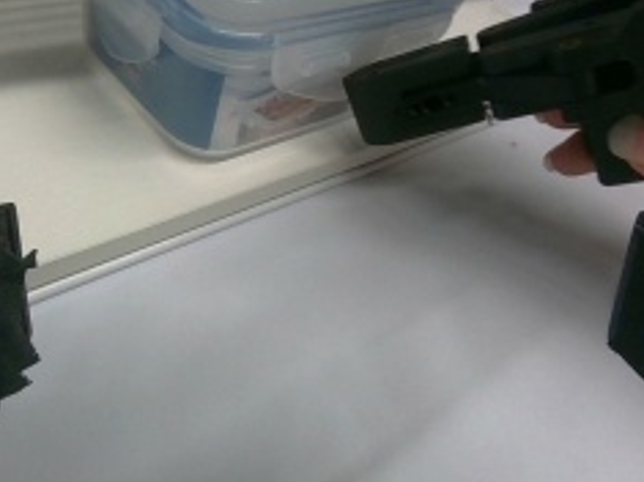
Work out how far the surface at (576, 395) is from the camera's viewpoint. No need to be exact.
19 cm
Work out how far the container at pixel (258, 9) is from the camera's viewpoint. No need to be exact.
17 cm
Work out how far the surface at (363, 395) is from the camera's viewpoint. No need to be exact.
17 cm
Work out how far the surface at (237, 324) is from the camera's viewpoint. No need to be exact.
17 cm
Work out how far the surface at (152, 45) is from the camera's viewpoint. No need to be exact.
17 cm
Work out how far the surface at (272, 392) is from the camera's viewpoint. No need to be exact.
16 cm
